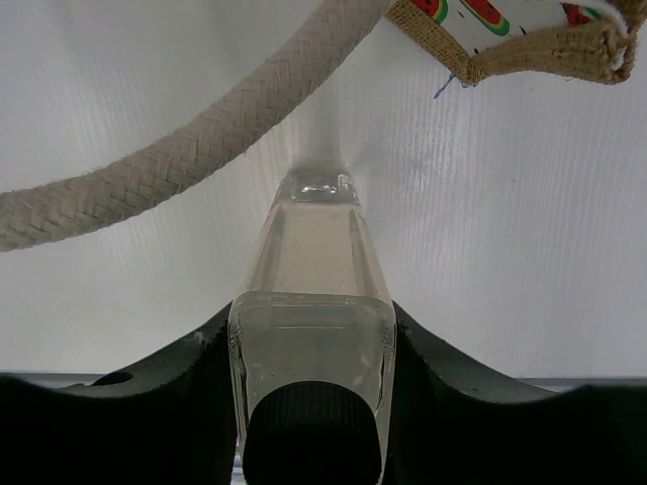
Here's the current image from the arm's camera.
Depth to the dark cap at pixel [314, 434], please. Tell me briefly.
Close to 0.081 m.
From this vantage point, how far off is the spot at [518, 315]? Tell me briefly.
0.283 m or so.
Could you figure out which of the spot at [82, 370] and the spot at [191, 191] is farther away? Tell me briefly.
I think the spot at [82, 370].
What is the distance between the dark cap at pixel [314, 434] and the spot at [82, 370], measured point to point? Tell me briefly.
Just about 0.318 m.
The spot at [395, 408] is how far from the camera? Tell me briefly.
Around 0.106 m.
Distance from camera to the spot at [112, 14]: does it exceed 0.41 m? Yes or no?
no
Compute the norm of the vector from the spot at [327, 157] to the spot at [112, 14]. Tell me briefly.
The distance is about 0.144 m.
